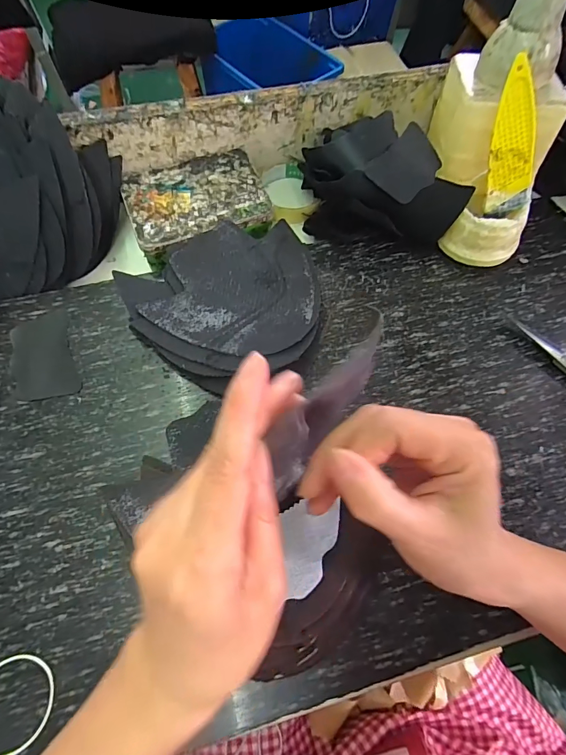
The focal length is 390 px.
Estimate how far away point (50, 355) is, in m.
0.372
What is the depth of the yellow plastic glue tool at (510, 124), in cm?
36.8
